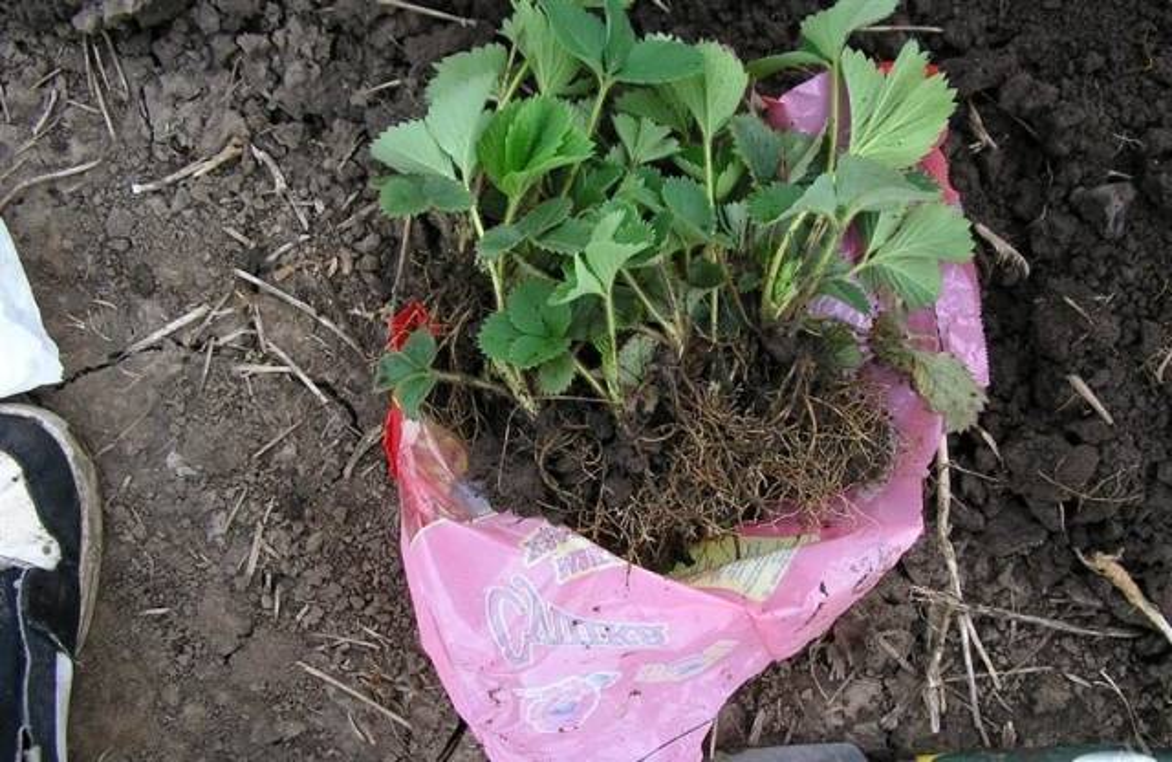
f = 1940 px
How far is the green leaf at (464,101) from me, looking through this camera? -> 0.77 m
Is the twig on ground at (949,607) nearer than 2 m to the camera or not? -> yes
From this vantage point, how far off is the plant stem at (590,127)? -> 0.80 m
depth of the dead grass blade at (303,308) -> 0.91 m
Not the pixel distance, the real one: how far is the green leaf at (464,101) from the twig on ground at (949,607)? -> 0.34 m
